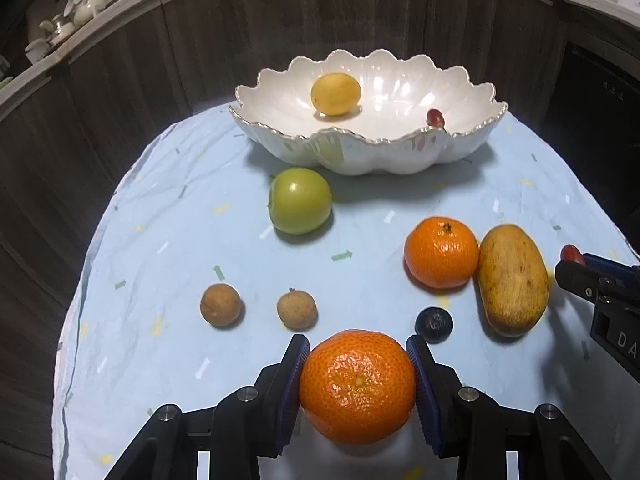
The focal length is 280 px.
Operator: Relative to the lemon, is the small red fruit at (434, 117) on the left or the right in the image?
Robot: right
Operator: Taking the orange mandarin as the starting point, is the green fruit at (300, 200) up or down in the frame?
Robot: up
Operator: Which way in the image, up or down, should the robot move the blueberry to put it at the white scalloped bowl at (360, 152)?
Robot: up
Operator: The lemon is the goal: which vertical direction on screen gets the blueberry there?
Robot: up
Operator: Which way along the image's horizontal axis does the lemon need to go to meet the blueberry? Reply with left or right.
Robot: right
